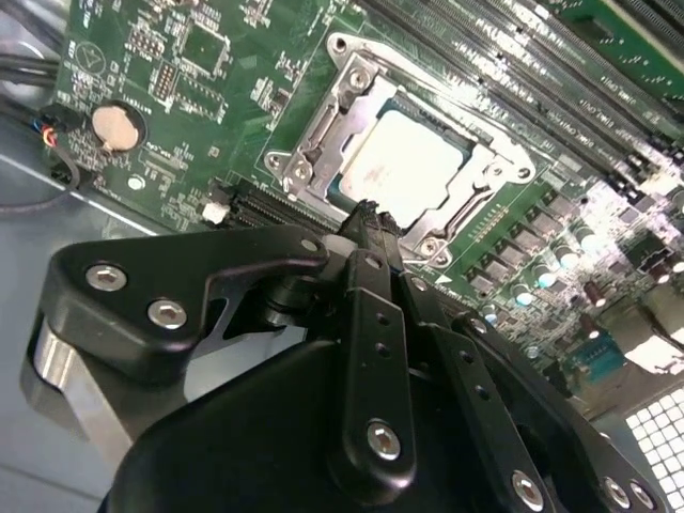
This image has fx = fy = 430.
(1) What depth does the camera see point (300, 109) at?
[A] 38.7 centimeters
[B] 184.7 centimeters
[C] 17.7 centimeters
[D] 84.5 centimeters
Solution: [C]
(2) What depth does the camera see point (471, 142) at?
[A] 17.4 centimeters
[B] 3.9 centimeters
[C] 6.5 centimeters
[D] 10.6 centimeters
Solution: [A]
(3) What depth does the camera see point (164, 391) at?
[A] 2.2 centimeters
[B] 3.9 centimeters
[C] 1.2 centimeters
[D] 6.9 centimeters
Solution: [D]
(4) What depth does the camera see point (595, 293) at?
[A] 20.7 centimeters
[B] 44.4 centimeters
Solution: [A]
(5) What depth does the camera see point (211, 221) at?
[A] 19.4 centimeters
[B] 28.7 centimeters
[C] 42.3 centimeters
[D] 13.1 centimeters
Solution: [A]
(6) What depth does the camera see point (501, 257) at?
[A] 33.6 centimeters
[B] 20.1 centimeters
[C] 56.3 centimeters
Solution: [B]
